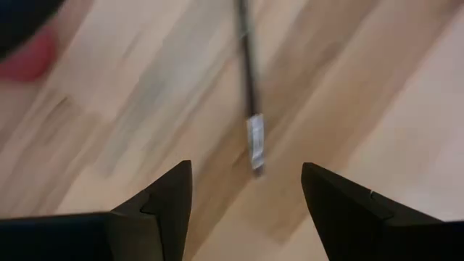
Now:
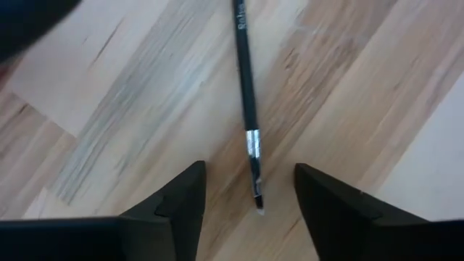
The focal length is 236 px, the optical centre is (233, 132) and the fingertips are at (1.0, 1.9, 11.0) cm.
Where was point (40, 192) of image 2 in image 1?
[83, 168]
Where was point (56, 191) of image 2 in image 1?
[97, 168]
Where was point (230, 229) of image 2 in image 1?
[235, 194]
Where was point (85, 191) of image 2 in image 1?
[121, 168]
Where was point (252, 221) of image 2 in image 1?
[253, 188]
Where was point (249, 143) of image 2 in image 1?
[248, 129]
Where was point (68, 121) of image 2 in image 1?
[104, 109]
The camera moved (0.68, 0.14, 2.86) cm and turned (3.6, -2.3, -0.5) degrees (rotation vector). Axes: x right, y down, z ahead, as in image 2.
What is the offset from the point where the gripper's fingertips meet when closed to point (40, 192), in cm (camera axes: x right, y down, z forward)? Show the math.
Match in image 1: (83, 168)
Lens distortion: small
Corrected for the turn = (83, 168) rotated by (-3.6, 2.3, 0.5) degrees = (94, 181)
Parallax in x = 94 - 40 = 54 px
Pixels from centre = 94 - 233 = -139 px
Depth = (focal length * move right - pixels from centre * move ahead) / parallax = (236 * 0.68 - (-139) * 2.86) / 54 = (160.48 - (-397.54)) / 54 = 558.02 / 54 = 10.3 cm
Right of the camera ≈ -8.6 cm
Down from the camera ≈ 2.7 cm
Offset = (right, down, depth) - fingertips = (-8.6, 2.7, 10.3) - (1.0, 1.9, 11.0) = (-9.6, 0.8, -0.7) cm
Between the fingers? no
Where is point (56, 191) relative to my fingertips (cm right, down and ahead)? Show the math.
Match in image 1: (97, 168)
Lens distortion: small
Corrected for the turn = (97, 168) rotated by (-3.6, 2.3, 0.5) degrees = (108, 181)
Parallax in x = 108 - 56 = 52 px
Pixels from centre = 108 - 233 = -125 px
Depth = (focal length * move right - pixels from centre * move ahead) / parallax = (236 * 0.68 - (-125) * 2.86) / 52 = (160.48 - (-357.5)) / 52 = 517.98 / 52 = 10.0 cm
Right of the camera = (x - centre x) * depth / focal length = (56 - 233) * 10.0 / 236 = -7.5 cm
Down from the camera = (y - centre y) * depth / focal length = (191 - 132) * 10.0 / 236 = 2.5 cm
Offset = (right, down, depth) - fingertips = (-7.5, 2.5, 10.0) - (1.0, 1.9, 11.0) = (-8.5, 0.6, -1.0) cm
Between the fingers? no
